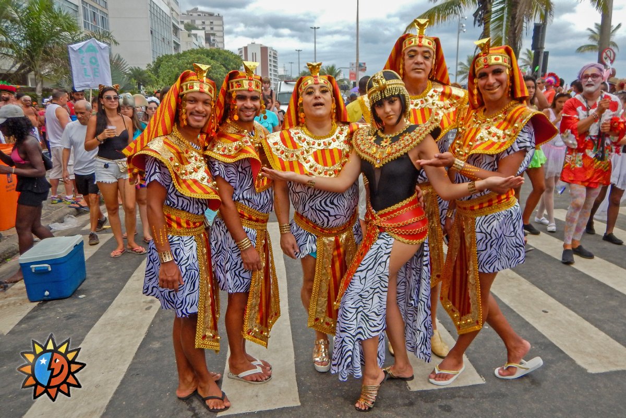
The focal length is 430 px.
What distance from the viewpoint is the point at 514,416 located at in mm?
2646

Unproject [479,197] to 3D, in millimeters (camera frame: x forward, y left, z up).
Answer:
(2797, -1086, 73)

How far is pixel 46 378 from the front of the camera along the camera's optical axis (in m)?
2.76

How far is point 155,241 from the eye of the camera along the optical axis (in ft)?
8.39

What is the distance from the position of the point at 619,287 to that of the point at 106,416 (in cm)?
487

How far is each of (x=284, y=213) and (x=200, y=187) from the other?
69cm

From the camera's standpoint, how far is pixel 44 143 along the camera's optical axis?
12.2 meters

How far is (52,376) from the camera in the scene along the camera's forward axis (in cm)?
279

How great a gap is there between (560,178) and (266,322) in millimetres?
4432

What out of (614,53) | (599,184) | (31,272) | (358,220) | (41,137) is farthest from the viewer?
(41,137)

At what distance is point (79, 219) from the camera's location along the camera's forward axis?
7.76m

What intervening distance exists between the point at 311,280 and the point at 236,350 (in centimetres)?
72

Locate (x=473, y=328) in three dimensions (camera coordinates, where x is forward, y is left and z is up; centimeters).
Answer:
(294, -110, -82)

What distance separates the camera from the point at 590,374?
303 centimetres

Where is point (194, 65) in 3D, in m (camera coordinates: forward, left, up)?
(2.57, 0.71, 0.86)

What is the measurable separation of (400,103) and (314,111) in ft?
1.93

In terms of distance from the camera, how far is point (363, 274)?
2.74 m

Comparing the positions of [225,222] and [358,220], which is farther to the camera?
[358,220]

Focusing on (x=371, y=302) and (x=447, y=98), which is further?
(x=447, y=98)

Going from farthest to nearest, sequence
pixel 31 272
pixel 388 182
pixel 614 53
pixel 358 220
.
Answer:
pixel 614 53, pixel 31 272, pixel 358 220, pixel 388 182

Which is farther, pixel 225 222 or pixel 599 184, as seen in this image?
pixel 599 184

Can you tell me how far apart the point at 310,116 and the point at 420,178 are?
37.1 inches

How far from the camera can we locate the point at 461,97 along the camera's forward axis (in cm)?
333
